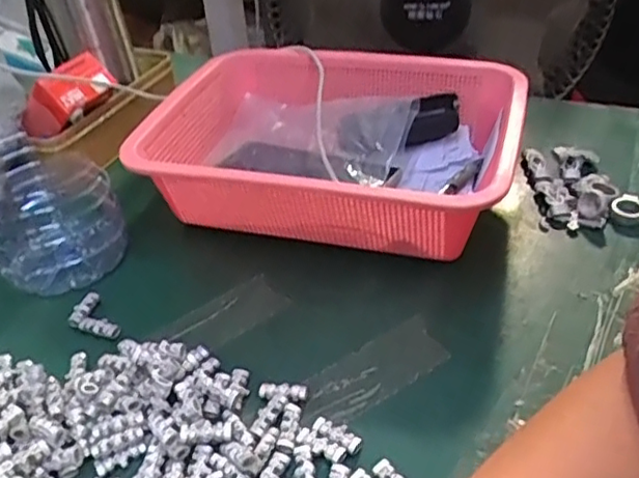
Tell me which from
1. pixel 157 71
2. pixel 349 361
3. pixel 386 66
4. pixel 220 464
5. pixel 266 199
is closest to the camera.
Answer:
pixel 220 464

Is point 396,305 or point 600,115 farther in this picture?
point 600,115

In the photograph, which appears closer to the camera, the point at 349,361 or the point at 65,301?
the point at 349,361

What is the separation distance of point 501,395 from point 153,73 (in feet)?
1.57

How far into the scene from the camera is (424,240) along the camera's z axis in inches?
18.18

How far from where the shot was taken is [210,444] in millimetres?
375

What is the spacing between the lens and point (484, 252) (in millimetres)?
494

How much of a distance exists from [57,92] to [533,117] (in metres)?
0.45

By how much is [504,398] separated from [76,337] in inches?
11.60

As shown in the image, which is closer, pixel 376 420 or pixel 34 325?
pixel 376 420

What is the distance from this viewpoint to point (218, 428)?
0.37 meters

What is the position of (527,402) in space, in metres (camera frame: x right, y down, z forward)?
(0.127, 0.100, 0.391)

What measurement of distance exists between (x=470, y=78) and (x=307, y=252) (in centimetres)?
21.4

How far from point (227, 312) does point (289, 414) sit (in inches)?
4.33

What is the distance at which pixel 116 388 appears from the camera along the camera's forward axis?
15.71 inches

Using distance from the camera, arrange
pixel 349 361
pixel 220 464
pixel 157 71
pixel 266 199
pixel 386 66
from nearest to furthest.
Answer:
pixel 220 464
pixel 349 361
pixel 266 199
pixel 386 66
pixel 157 71

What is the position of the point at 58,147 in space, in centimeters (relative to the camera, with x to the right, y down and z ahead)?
(-23.6, -8.3, 57.9)

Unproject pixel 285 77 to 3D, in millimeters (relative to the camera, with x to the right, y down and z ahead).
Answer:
(-32, -155, 616)

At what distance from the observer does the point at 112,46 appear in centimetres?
64.1

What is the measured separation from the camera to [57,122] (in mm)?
577

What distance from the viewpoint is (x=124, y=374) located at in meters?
0.41

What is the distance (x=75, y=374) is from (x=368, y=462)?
205 mm

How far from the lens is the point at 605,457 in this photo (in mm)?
278
